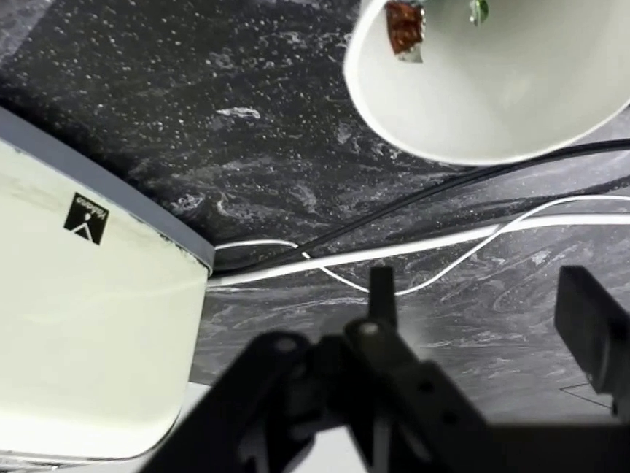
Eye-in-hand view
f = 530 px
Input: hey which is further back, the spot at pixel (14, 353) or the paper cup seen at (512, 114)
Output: spot at pixel (14, 353)
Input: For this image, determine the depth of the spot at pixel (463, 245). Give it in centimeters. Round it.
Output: 46
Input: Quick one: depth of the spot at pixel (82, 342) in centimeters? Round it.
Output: 33
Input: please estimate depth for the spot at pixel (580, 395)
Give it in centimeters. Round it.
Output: 103
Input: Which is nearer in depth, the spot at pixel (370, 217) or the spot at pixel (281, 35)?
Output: spot at pixel (281, 35)
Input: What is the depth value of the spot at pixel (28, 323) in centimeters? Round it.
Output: 30
